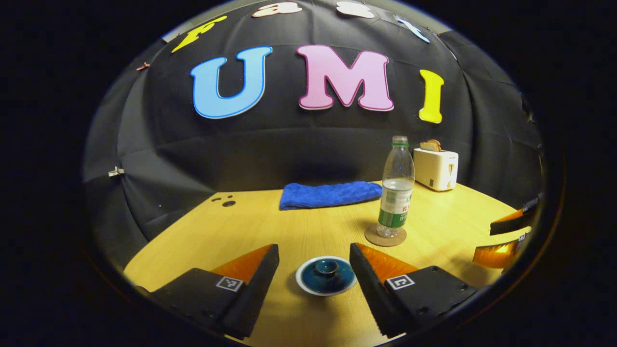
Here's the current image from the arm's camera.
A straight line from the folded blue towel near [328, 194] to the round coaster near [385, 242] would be twenty-nine centimetres long.
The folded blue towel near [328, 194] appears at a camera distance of fifty-two centimetres.
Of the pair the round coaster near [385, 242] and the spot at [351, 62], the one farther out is the spot at [351, 62].
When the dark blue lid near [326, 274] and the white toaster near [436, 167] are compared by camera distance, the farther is the white toaster.
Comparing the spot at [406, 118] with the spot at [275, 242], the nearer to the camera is the spot at [275, 242].
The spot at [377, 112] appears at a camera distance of forty-nine centimetres.
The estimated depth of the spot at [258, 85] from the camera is forty-three centimetres.
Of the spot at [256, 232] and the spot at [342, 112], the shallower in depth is the spot at [256, 232].
